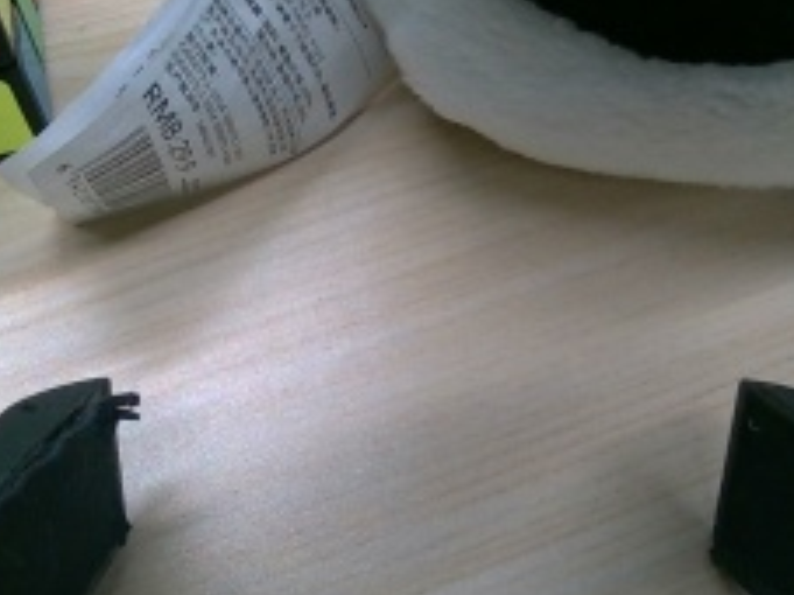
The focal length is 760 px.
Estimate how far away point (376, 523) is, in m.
0.106
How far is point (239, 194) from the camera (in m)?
0.133
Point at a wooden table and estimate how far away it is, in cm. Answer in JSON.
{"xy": [400, 400], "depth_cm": 11.5}
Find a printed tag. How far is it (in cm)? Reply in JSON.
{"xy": [208, 78], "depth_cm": 11.3}
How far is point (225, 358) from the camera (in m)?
0.118
